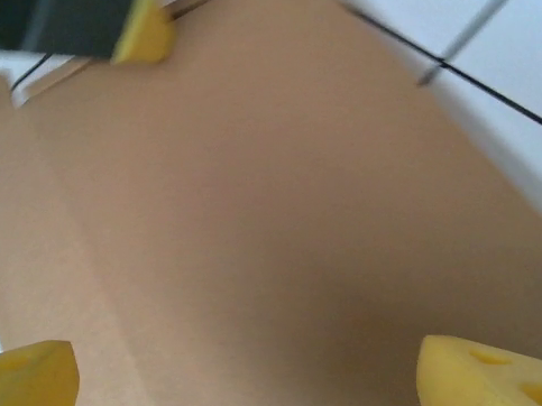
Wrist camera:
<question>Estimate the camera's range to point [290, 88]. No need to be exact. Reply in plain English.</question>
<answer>The distance between the lens and point [290, 88] is 21 centimeters.</answer>
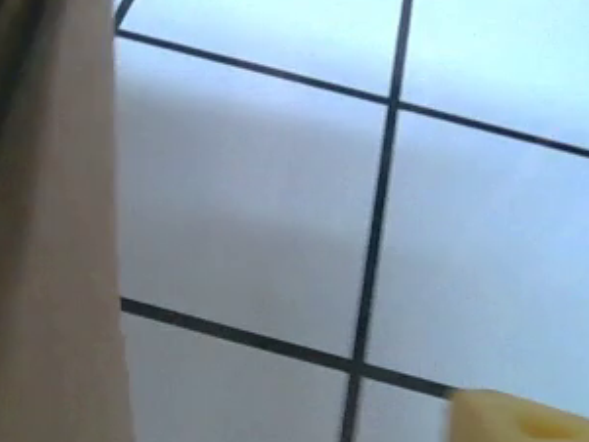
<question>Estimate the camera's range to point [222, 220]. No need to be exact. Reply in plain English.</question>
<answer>The distance between the lens and point [222, 220] is 22 centimeters.</answer>
